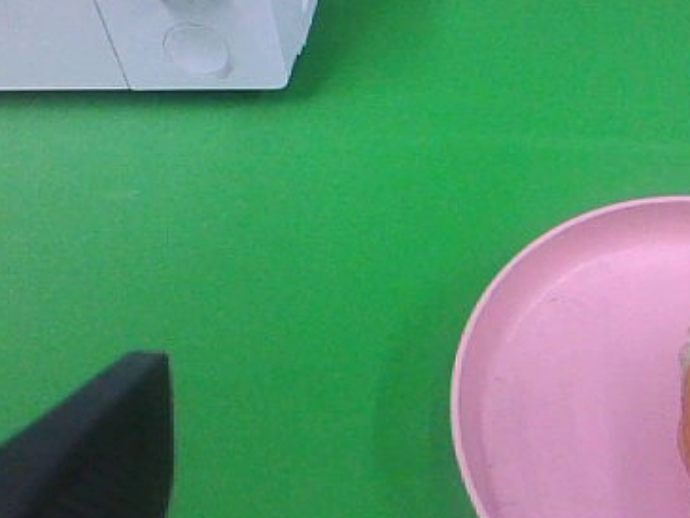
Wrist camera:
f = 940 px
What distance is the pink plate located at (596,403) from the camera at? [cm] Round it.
The depth is 39 cm.

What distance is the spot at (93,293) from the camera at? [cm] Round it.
The depth is 47 cm.

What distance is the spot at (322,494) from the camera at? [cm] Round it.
The depth is 39 cm.

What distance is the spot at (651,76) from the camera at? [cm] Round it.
The depth is 52 cm.

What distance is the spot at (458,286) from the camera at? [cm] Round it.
The depth is 44 cm.

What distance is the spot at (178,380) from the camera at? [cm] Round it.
The depth is 43 cm.

